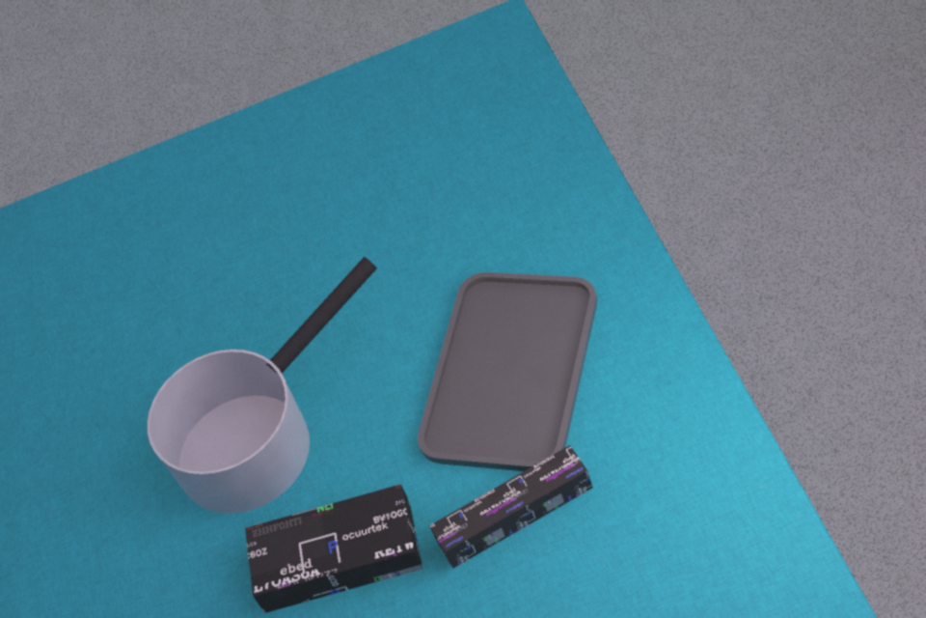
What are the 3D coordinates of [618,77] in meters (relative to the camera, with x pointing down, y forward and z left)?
(-0.445, 3.155, -0.300)

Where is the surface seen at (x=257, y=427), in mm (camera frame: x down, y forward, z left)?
(143, 1978, 249)

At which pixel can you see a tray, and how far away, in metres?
(508, 371), 1.947 metres

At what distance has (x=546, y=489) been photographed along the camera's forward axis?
179.6cm

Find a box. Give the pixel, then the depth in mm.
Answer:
(511, 506), 1793 mm

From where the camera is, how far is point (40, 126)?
11.274ft

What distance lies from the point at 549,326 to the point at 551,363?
0.177 feet

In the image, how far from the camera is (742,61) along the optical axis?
10.206 ft

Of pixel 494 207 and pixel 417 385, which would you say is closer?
pixel 417 385

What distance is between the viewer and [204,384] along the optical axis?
1.973 metres

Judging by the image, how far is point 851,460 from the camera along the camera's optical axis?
255.7 cm

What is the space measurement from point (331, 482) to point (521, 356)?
0.270m

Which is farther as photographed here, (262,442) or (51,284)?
(51,284)

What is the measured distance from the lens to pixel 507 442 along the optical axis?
1887mm

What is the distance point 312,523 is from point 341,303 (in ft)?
0.875

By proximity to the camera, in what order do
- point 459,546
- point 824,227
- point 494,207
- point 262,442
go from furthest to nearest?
point 824,227 > point 494,207 > point 262,442 > point 459,546

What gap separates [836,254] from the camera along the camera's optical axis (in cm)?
279.7

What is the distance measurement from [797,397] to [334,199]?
35.38 inches

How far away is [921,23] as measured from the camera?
3068 mm
